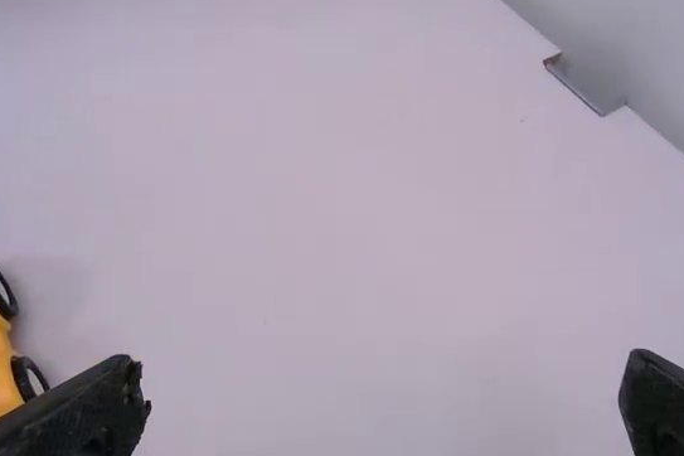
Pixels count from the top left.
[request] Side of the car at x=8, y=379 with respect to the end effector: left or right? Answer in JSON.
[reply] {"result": "left"}
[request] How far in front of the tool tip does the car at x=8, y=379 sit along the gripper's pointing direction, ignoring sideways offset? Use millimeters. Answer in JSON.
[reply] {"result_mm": 55}
